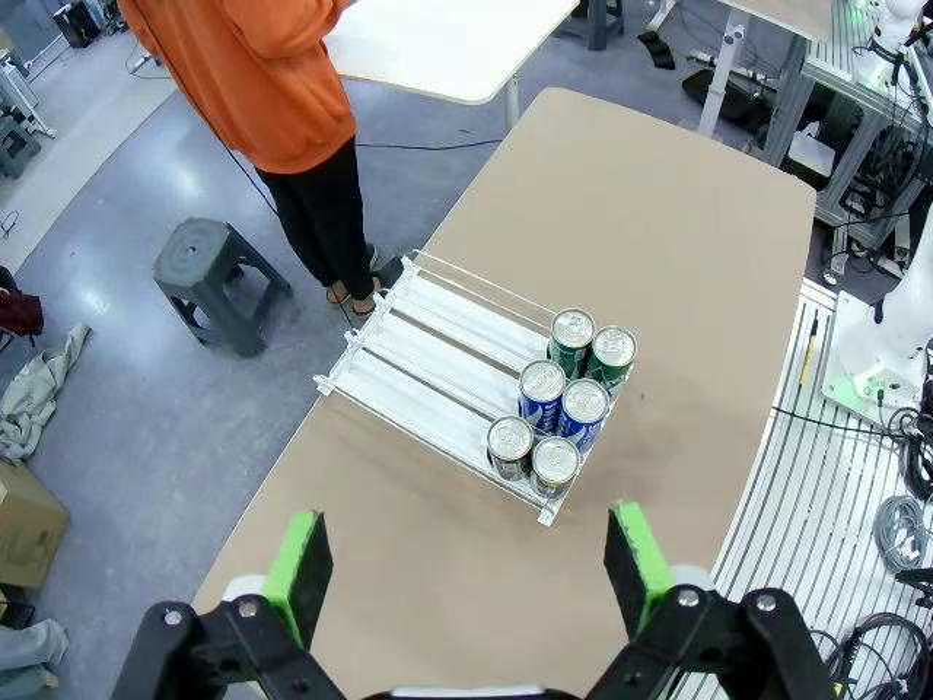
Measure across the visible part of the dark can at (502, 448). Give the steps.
True size ≈ 4.8 cm
Opposite edges: (487, 448), (531, 448)
Size in pixels = 531 - 487 = 44 px
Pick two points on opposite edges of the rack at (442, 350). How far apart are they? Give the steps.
True size ≈ 25.9 cm
Opposite edges: (434, 448), (522, 298)
Size in pixels = √((522 - 434)² + (448 - 298)²) = 174 px
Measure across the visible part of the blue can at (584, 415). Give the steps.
True size ≈ 4.9 cm
Opposite edges: (561, 406), (602, 422)
Size in pixels = √((602 - 561)² + (422 - 406)²) = 44 px
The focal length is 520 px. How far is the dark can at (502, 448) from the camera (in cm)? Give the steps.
Depth = focal length · true size / size in pixels = 520 · 4.8 / 44 = 56.7 cm
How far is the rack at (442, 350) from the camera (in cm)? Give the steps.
Depth = focal length · true size / size in pixels = 520 · 25.9 / 174 = 77.4 cm
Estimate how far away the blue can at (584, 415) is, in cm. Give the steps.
Depth = focal length · true size / size in pixels = 520 · 4.9 / 44 = 57.9 cm
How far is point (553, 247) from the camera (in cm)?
81.9
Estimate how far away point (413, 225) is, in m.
2.027
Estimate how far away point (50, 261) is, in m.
2.203
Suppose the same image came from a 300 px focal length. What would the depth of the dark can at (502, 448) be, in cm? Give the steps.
Depth = focal length · true size / size in pixels = 300 · 4.8 / 44 = 32.7 cm
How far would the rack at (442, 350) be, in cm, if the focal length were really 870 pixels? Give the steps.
Depth = focal length · true size / size in pixels = 870 · 25.9 / 174 = 129.5 cm
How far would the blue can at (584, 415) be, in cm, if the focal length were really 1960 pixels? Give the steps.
Depth = focal length · true size / size in pixels = 1960 · 4.9 / 44 = 218.3 cm
